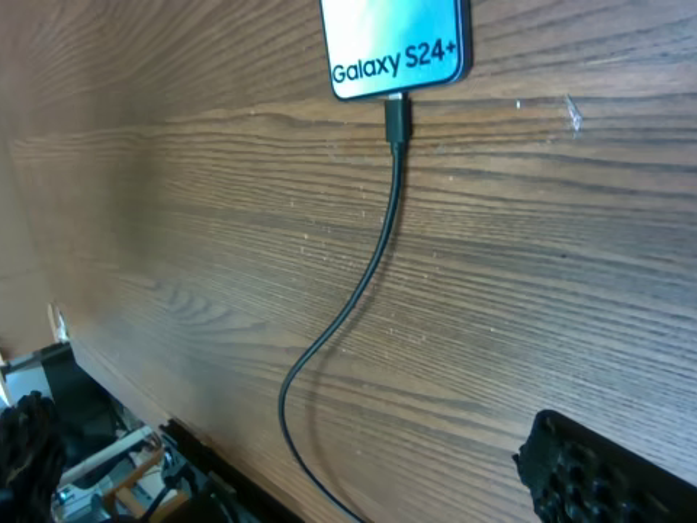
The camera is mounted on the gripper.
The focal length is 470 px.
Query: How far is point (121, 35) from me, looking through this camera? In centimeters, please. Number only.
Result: 37.9
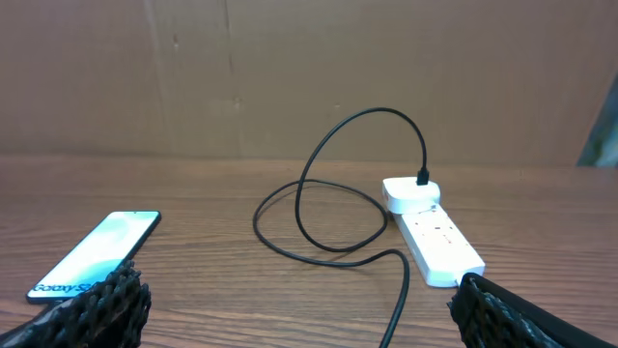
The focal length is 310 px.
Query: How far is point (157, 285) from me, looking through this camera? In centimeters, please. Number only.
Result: 33.7
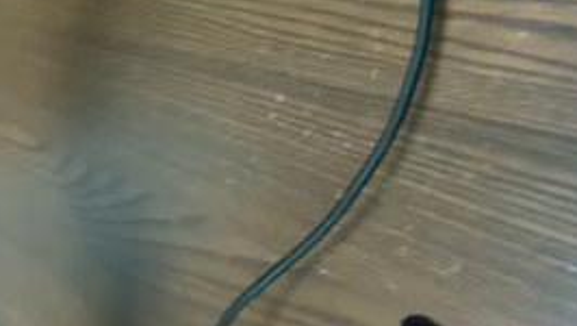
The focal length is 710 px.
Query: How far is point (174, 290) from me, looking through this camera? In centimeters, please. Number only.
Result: 42.6
